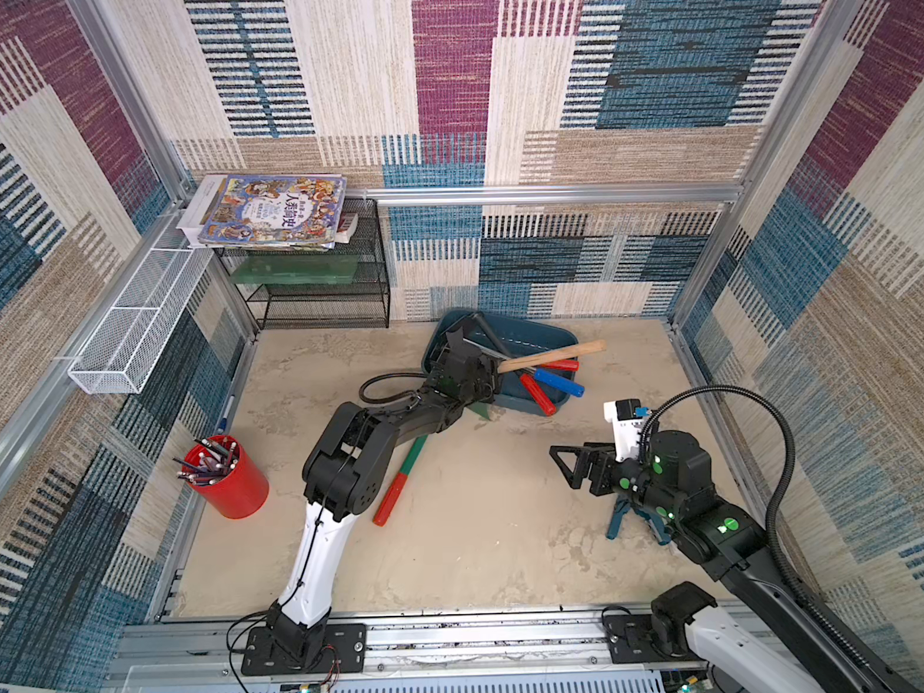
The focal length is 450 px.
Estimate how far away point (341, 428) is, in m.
0.605
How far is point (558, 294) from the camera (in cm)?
121.6
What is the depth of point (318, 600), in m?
0.641
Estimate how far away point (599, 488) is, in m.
0.657
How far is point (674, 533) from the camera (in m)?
0.556
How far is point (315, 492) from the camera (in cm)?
59.9
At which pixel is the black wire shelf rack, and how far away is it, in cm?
(343, 286), 117.3 cm
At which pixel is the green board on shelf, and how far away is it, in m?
(318, 270), 1.024 m
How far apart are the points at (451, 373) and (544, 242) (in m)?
0.477
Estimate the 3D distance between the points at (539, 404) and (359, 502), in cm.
49.6
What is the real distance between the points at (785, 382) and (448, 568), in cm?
75.7
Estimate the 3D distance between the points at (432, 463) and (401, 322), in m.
0.451
